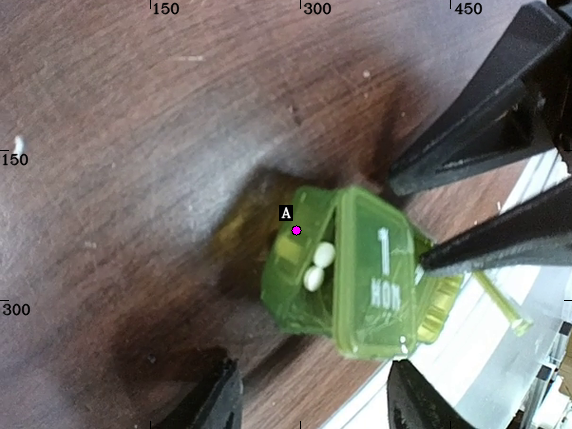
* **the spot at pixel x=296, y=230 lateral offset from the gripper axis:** 0.5 centimetres left
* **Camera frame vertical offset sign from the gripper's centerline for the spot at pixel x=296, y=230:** up
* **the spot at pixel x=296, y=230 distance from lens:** 8.3 centimetres
